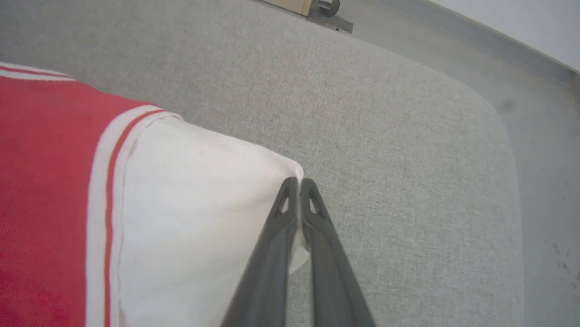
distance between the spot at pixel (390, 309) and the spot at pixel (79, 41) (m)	0.330
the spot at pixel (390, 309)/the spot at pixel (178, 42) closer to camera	spot at pixel (390, 309)
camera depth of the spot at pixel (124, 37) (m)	0.188
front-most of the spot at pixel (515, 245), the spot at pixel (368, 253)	spot at pixel (368, 253)
